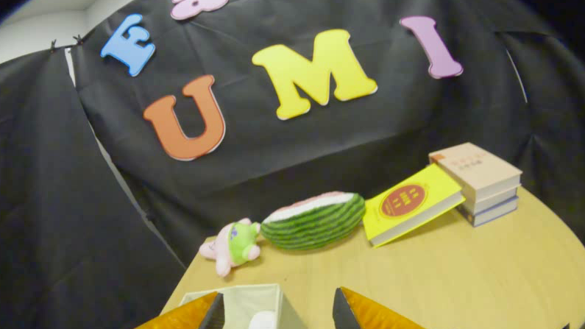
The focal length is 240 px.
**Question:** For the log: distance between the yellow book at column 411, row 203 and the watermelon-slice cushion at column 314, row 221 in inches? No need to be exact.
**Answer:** About 10 in.

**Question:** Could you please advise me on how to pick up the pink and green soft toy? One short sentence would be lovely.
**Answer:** Grasp it gently around its body and lift it straight up.

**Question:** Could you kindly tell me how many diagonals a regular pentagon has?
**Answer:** Five diagonals

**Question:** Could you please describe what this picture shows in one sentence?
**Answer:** A gripper with orange and black fingers faces a light wooden table holding a pink and green soft toy, a watermelon-like object, a yellow book, a stack of books and a pale open box, with colourful letters on a black cloth behind.

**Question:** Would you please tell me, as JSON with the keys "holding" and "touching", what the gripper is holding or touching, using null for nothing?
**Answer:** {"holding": null, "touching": null}

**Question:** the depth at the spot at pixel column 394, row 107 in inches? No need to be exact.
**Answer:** About 29 in.

